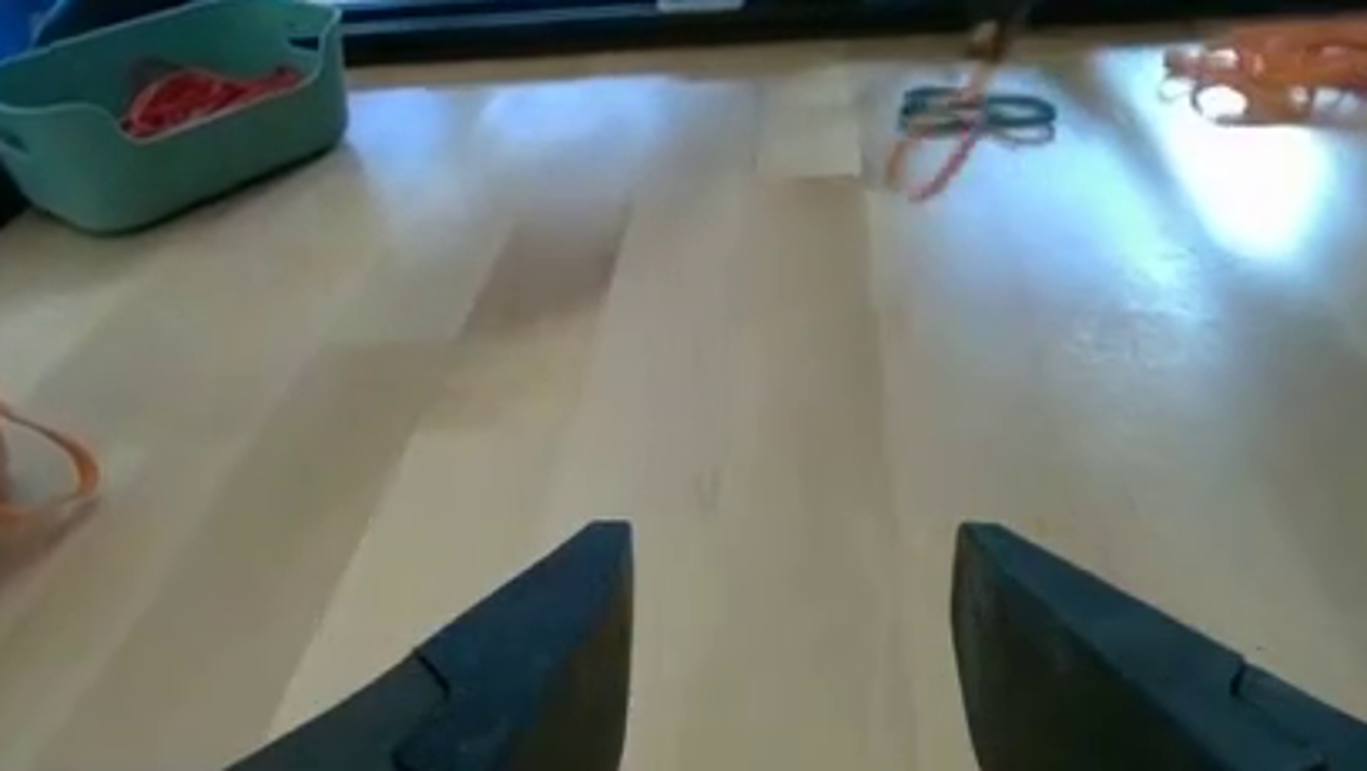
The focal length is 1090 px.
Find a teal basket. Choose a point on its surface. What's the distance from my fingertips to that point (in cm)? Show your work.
Where the fingertips would meet: pixel (804, 569), depth ≈ 11.0 cm
Teal basket: pixel (108, 182), depth ≈ 43.2 cm
Ahead = object depth − fingertip depth = 43.2 − 11.0 = 32.2 cm
Right of the fingertips ≈ -24.8 cm
Down from the fingertips ≈ -9.8 cm
Straight-line distance = √(ahead² + right² + down²) = √(32.2² + (-24.8)² + (-9.8)²) = 41.8 cm
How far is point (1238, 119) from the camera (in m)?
0.456
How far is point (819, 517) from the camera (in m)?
0.271
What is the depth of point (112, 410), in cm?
33.8
